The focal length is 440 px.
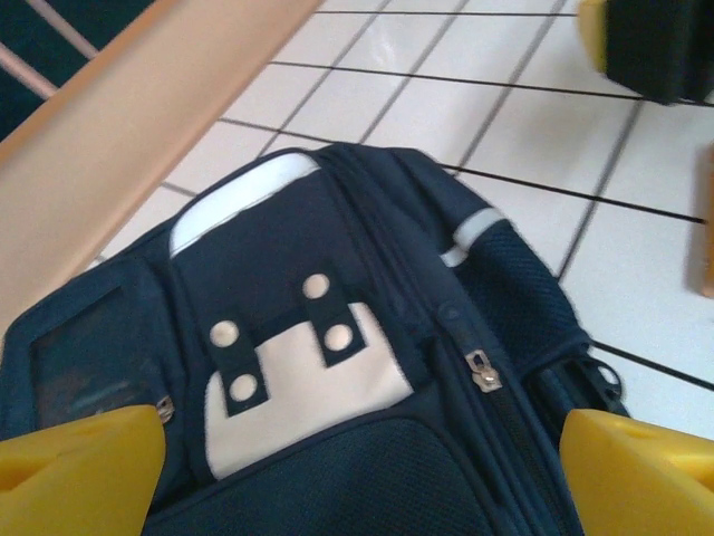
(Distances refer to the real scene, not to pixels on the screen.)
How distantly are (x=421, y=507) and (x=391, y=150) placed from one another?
0.212m

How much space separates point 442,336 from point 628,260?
0.138 metres

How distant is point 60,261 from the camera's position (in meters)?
0.443

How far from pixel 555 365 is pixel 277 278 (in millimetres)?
154

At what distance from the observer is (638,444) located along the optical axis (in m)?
0.074

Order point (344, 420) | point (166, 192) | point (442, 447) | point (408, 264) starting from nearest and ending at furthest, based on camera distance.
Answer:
1. point (442, 447)
2. point (344, 420)
3. point (408, 264)
4. point (166, 192)

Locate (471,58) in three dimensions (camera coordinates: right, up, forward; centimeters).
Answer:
(11.0, 19.9, 41.3)

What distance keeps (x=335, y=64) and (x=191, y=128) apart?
18.2 cm

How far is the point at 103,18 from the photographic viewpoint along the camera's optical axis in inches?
16.32

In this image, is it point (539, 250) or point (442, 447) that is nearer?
point (442, 447)

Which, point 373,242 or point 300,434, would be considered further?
point 373,242

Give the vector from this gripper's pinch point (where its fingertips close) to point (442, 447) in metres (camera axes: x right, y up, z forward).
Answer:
(0.034, -0.037, 0.084)

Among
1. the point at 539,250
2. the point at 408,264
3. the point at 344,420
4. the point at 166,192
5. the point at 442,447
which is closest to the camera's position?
the point at 442,447

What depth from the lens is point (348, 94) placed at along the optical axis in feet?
1.462

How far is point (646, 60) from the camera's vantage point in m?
0.197

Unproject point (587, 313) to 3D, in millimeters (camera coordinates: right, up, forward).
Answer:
(136, -25, 257)

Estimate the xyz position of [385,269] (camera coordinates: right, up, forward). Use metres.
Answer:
(0.017, 0.000, 0.242)

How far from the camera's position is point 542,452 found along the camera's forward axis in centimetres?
18.0

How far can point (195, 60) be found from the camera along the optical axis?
0.496m

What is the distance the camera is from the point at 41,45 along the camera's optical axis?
15.12 inches

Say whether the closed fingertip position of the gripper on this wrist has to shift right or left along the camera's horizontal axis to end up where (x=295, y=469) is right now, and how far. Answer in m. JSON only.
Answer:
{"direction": "left", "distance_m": 0.028}

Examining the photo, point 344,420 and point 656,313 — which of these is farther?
point 656,313

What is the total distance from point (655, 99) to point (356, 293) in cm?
17.1

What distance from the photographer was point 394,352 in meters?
0.214

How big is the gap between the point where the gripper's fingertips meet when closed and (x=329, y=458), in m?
0.109

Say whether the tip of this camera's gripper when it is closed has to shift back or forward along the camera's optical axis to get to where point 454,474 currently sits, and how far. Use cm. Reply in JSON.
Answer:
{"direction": "forward", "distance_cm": 7.7}

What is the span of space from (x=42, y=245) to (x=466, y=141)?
0.410 m
